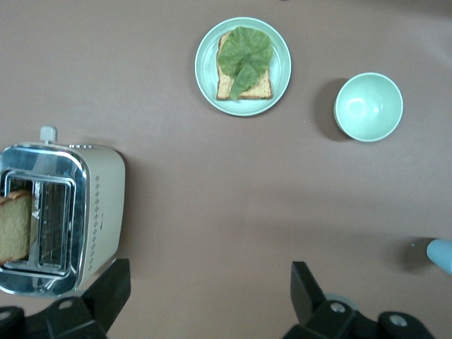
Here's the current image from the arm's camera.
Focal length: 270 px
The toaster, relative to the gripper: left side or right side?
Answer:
Hmm, left.
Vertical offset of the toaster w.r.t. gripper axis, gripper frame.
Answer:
Roughly 1.0 inches up.
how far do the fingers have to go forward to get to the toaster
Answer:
Something like 10.5 inches.
